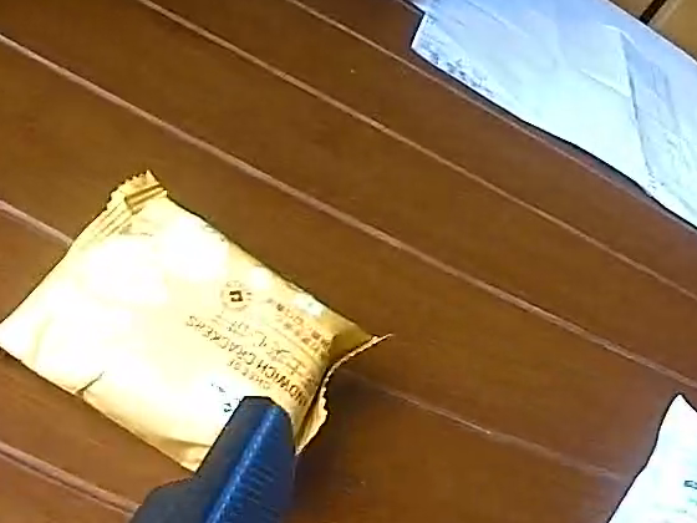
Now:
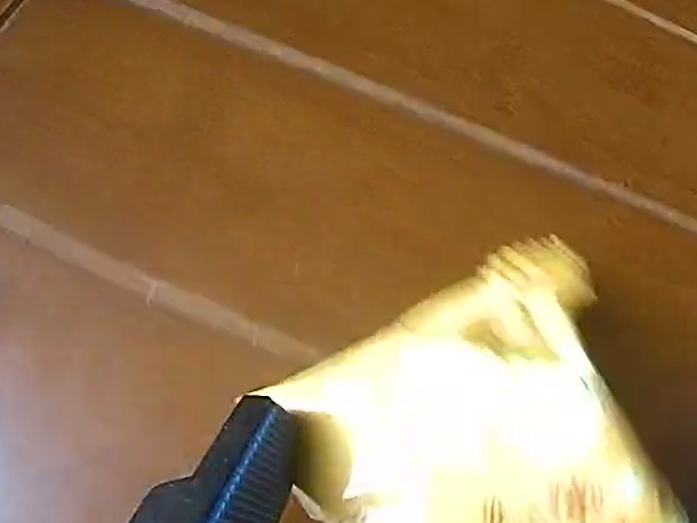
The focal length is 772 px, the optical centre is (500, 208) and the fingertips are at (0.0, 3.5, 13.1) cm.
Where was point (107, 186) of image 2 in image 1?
out of view
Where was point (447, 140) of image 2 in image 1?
[198, 155]
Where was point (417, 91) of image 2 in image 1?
[179, 124]
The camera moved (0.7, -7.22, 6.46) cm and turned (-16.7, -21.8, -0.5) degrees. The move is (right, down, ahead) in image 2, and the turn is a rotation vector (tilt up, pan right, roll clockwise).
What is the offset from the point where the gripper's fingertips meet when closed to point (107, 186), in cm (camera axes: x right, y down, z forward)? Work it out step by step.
Same point in image 1: out of view, so can't triangulate
Depth by eye ~ 14.2 cm
Right of the camera ~ -8.0 cm
Down from the camera ~ -0.5 cm
From the fingertips = (right, down, depth) - fingertips = (-8.0, -0.5, 14.2) - (0.0, 3.5, 13.1) = (-8.0, -4.0, 1.1) cm
If I closed now, would that point be between the fingertips? no
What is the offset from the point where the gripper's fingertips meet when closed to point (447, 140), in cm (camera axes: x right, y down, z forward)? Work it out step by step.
Same point in image 1: (198, 155)
Lens distortion: large, but it has little effect on this depth
Corrected for the turn = (198, 155) rotated by (16.7, 21.8, 0.5) degrees = (501, -74)
Disparity in y = -74 - 140 = -214 px
Pixels from centre = -74 - 208 = -282 px
Depth = (focal length * move down - pixels from centre * move ahead) / disparity = (772 * (-7.22) - (-282) * 6.46) / (-214) = (-5573.84 - (-1821.72)) / (-214) = -3752.12 / (-214) = 17.5 cm
Right of the camera = (x - centre x) * depth / focal length = (447 - 500) * 17.5 / 772 = -1.2 cm
Down from the camera = (y - centre y) * depth / focal length = (140 - 208) * 17.5 / 772 = -1.5 cm
From the fingertips = (right, down, depth) - fingertips = (-1.2, -1.5, 17.5) - (0.0, 3.5, 13.1) = (-1.2, -5.0, 4.4) cm
If I closed now, would that point be between the fingertips? no
